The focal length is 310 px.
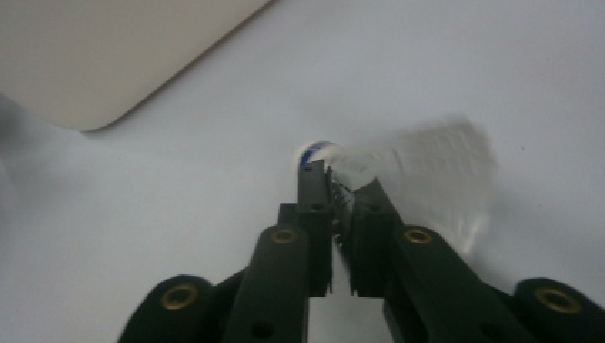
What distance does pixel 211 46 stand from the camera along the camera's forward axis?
22.1 centimetres

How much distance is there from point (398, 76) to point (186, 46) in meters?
0.132

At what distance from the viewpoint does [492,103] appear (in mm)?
162

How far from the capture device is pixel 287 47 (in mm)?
208

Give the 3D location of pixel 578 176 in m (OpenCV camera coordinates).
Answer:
(0.124, 0.003, 0.138)

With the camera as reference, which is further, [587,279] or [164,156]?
[164,156]

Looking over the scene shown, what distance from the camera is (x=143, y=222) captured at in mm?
166

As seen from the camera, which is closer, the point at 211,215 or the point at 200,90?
the point at 211,215

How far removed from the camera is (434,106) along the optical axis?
0.168 metres

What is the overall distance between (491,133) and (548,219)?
1.84 inches

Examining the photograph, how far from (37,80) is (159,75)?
6.0 cm

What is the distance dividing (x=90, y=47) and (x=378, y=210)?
0.167 m

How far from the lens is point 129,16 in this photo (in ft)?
0.527

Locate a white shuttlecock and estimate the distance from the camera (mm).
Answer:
(428,165), 138 mm

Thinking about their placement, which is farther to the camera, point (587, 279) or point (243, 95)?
point (243, 95)

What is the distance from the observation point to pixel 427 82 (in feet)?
0.576

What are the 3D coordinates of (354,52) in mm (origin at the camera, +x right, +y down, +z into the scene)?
(33, -75, 196)

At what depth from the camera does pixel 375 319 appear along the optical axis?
0.415 feet
